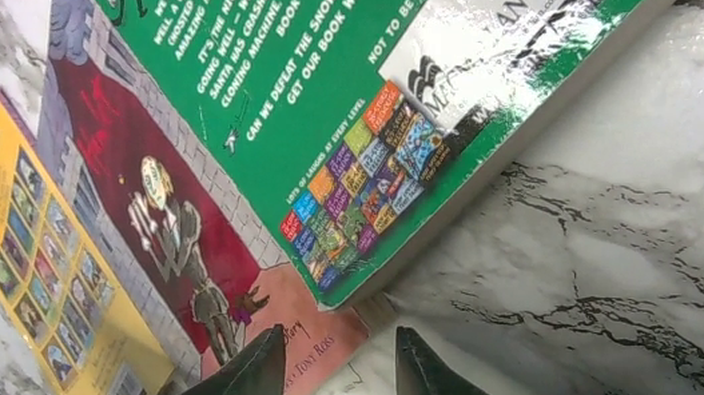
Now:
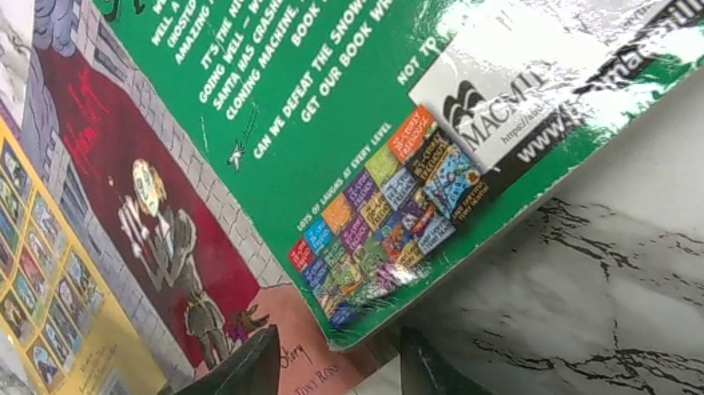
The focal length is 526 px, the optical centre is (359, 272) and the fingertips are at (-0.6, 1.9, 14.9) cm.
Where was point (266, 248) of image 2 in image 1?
[265, 231]
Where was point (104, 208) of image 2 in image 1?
[115, 206]
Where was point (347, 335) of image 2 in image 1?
[334, 297]
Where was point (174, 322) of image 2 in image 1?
[181, 310]
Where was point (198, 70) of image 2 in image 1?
[196, 64]
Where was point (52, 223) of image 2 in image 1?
[65, 224]
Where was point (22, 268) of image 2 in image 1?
[36, 270]
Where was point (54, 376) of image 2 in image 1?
[67, 374]
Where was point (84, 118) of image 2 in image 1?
[96, 121]
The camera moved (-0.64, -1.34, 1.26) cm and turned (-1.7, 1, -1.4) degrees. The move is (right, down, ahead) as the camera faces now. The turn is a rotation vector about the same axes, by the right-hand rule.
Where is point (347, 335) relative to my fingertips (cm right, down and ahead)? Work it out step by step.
Match in image 1: (334, 297)
Lens distortion: small
Corrected for the turn = (334, 297) rotated by (1.7, -1, 1.4) degrees = (324, 281)
Disparity in y = 281 - 335 = -54 px
Pixels from centre = 281 - 272 = 9 px
Depth = (focal length * move down - pixels from centre * move ahead) / disparity = (526 * (-1.34) - 9 * 1.26) / (-54) = (-704.84 - 11.34) / (-54) = -716.18 / (-54) = 13.3 cm
Right of the camera = (x - centre x) * depth / focal length = (347 - 359) * 13.3 / 526 = -0.3 cm
Down from the camera = (y - centre y) * depth / focal length = (335 - 272) * 13.3 / 526 = 1.6 cm
Offset = (right, down, depth) - fingertips = (-0.3, 1.6, 13.3) - (-0.6, 1.9, 14.9) = (0.3, -0.3, -1.6) cm
Between the fingers? maybe
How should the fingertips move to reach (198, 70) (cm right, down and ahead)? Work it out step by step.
Match in image 1: (196, 64)
Lens distortion: small
Corrected for the turn = (196, 64) rotated by (1.7, -1, 1.4) degrees = (189, 40)
Disparity in y = 40 - 70 = -30 px
Pixels from centre = 40 - 272 = -232 px
Depth = (focal length * move down - pixels from centre * move ahead) / disparity = (526 * (-1.34) - (-232) * 1.26) / (-30) = (-704.84 - (-292.32)) / (-30) = -412.52 / (-30) = 13.8 cm
Right of the camera = (x - centre x) * depth / focal length = (198 - 359) * 13.8 / 526 = -4.2 cm
Down from the camera = (y - centre y) * depth / focal length = (70 - 272) * 13.8 / 526 = -5.3 cm
Offset = (right, down, depth) - fingertips = (-4.2, -5.3, 13.8) - (-0.6, 1.9, 14.9) = (-3.6, -7.2, -1.1) cm
Between the fingers? no
